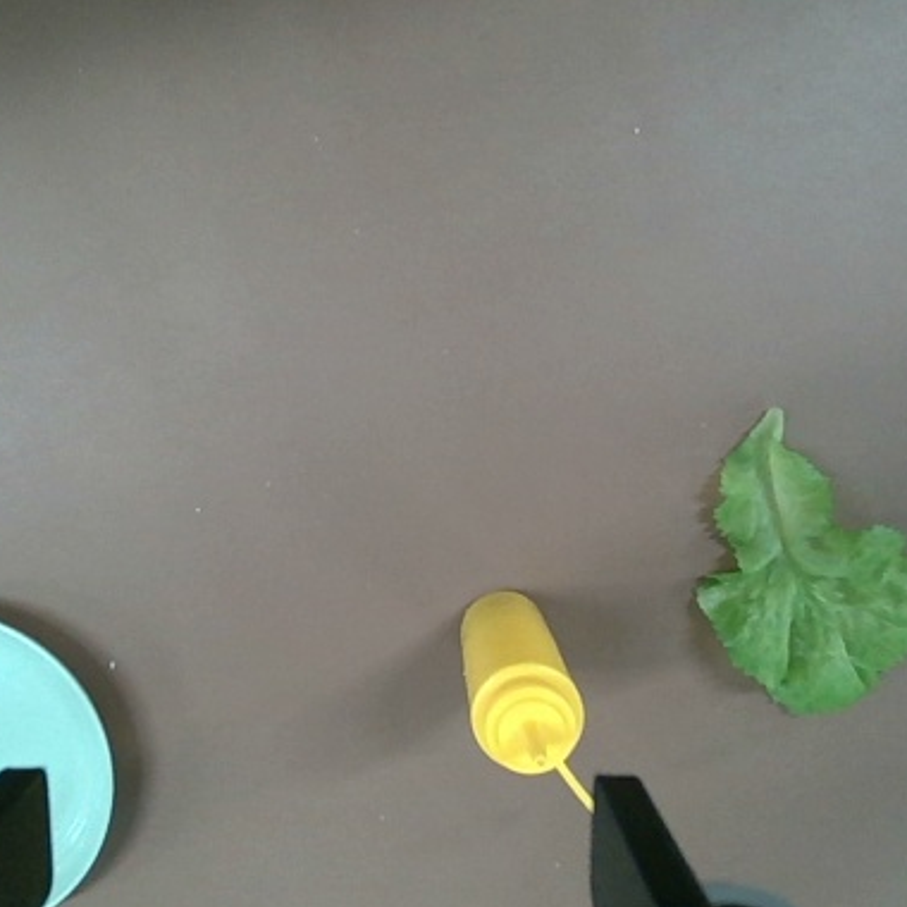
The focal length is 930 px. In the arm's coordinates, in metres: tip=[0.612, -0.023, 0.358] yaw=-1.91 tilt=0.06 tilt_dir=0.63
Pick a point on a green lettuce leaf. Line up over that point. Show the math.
Green lettuce leaf: pixel (827, 605)
Where the gripper would land: (396, 513)
Error right in the picture ≈ 0.238 m
Error up in the picture ≈ -0.052 m
Picture right, in the arm's axes = (cos(yaw), sin(yaw)) = (cos(-1.91), sin(-1.91)) = (-0.333, -0.943)
Picture up, in the arm's axes = (-sin(yaw), cos(yaw)) = (0.943, -0.333)
Move = error right × picture right + error up × picture up = 0.238 × (-0.333, -0.943) + (-0.052) × (0.943, -0.333) = (-0.128, -0.207) m
Goal = tip + move = (0.612, -0.023) + (-0.128, -0.207) = (0.484, -0.230) m
Distance to move = √((-0.128)² + (-0.207)²) = 0.243 m
Lined up before moving (within 0.02 m)? 0.243 ≥ 0.02, so no
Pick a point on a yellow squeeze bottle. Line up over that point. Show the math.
Yellow squeeze bottle: pixel (523, 700)
Where the gripper would land: (396, 513)
Error right in the picture ≈ 0.057 m
Error up in the picture ≈ -0.058 m
Picture right, in the arm's axes = (cos(yaw), sin(yaw)) = (cos(-1.91), sin(-1.91)) = (-0.333, -0.943)
Picture up, in the arm's axes = (-sin(yaw), cos(yaw)) = (0.943, -0.333)
Move = error right × picture right + error up × picture up = 0.057 × (-0.333, -0.943) + (-0.058) × (0.943, -0.333) = (-0.074, -0.034) m
Goal = tip + move = (0.612, -0.023) + (-0.074, -0.034) = (0.538, -0.057) m
Distance to move = √((-0.074)² + (-0.034)²) = 0.081 m
Lined up before moving (within 0.02 m)? 0.081 ≥ 0.02, so no
